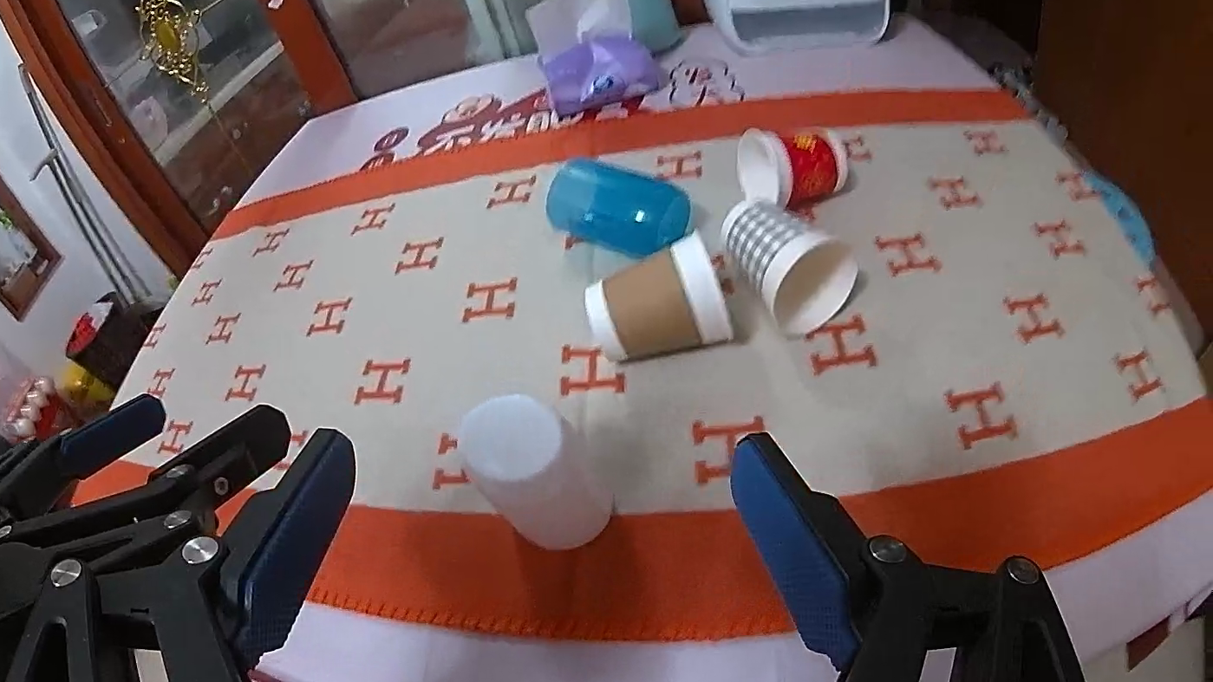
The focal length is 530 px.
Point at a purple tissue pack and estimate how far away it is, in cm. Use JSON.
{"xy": [598, 72], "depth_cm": 61.7}
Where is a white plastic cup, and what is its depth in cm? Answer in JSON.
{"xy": [521, 455], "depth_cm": 24.6}
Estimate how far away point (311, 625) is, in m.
0.295
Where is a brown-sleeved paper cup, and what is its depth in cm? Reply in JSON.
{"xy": [666, 302], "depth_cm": 33.0}
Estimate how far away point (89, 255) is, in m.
1.187
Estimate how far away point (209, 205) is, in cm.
144.0
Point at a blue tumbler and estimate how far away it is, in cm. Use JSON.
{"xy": [608, 204], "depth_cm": 42.4}
